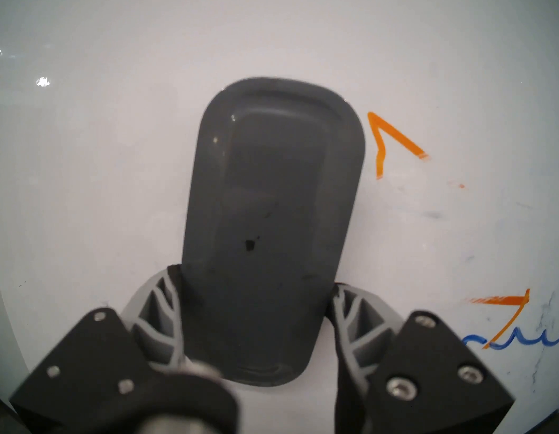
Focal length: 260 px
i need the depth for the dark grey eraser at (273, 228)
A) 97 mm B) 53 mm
A

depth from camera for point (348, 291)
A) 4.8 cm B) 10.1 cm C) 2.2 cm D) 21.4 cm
B

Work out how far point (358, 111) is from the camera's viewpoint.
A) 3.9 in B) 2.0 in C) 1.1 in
A

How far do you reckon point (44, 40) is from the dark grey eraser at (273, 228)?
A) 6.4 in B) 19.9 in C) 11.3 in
A

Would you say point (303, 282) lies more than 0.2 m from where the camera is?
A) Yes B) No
B

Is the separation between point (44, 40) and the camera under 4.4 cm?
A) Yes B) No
B

